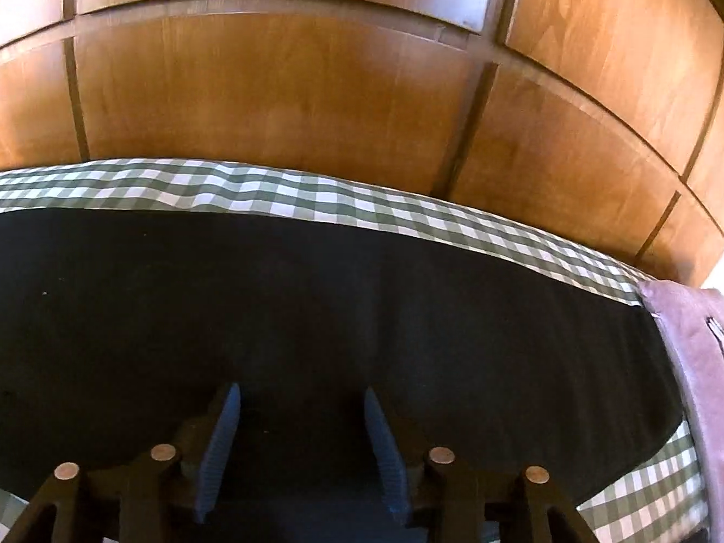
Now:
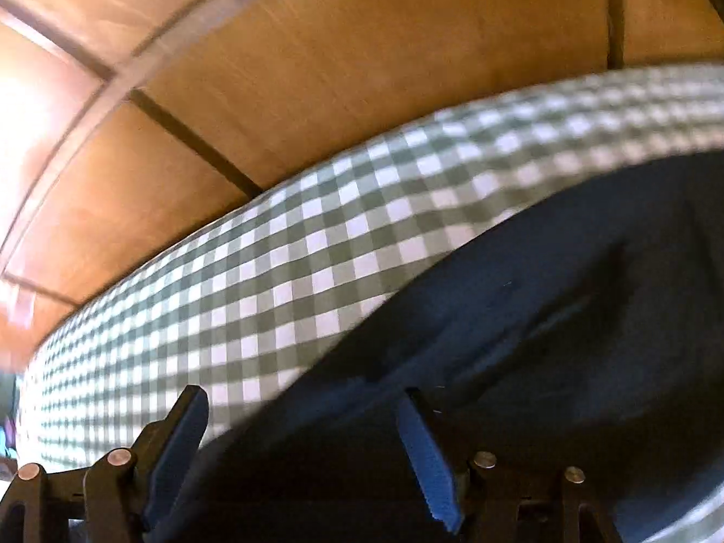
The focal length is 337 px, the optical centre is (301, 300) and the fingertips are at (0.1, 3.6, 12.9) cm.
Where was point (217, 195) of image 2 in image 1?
[67, 149]
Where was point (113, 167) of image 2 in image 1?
[27, 83]
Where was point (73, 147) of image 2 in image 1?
[20, 50]
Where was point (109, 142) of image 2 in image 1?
[38, 62]
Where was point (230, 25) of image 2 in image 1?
[142, 28]
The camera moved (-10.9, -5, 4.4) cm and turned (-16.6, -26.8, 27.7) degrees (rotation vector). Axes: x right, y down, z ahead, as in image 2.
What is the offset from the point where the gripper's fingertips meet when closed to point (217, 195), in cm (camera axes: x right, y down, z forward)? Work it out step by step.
In image 1: (67, 149)
Lens distortion: too large to triangulate
Depth by eye ≈ 28.5 cm
Right of the camera ≈ -7.5 cm
Down from the camera ≈ -9.4 cm
Offset = (right, down, depth) - fingertips = (-7.5, -9.4, 28.5) - (0.1, 3.6, 12.9) = (-7.6, -13.0, 15.6) cm
Between the fingers? no
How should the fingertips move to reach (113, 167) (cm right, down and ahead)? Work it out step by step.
In image 1: (27, 83)
Lens distortion: too large to triangulate
Depth by eye ≈ 23.7 cm
Right of the camera ≈ -15.9 cm
Down from the camera ≈ -11.2 cm
Offset = (right, down, depth) - fingertips = (-15.9, -11.2, 23.7) - (0.1, 3.6, 12.9) = (-16.0, -14.8, 10.8) cm
Between the fingers? no
